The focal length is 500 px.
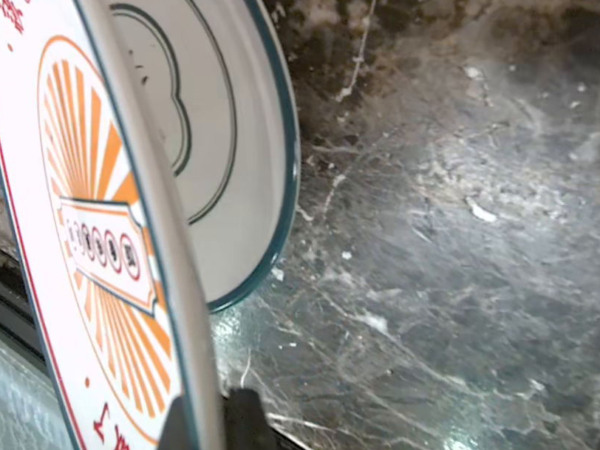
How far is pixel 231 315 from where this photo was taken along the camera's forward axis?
23.5 cm

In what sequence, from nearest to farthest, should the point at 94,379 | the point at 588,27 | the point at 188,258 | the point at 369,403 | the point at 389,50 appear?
the point at 188,258, the point at 588,27, the point at 389,50, the point at 94,379, the point at 369,403

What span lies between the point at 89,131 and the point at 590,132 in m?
0.132

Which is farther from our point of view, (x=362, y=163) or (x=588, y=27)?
(x=362, y=163)

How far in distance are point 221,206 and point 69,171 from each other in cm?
6.6

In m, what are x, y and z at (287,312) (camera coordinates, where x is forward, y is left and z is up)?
(0.219, 0.007, -0.033)

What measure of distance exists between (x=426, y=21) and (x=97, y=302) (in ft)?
0.417

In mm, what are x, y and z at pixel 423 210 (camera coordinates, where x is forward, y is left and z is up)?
(171, -38, 6)

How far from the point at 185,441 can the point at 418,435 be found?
156 mm

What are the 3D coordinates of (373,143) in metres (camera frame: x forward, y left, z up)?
(0.166, -0.023, 0.026)

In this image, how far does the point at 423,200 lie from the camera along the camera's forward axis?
0.555 ft

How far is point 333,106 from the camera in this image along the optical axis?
16.5 centimetres

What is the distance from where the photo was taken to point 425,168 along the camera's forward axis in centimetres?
16.3

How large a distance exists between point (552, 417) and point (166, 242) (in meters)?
0.162

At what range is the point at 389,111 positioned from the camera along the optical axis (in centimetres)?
15.9

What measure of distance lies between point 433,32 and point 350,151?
4.5 centimetres

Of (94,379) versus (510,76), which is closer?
(510,76)

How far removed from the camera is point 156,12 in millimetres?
167

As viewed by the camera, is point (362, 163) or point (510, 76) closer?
point (510, 76)

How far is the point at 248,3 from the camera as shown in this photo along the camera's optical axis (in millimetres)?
152

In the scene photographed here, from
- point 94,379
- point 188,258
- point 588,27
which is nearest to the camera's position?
point 188,258

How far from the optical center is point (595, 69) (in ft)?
0.437

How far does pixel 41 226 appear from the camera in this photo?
17.5cm
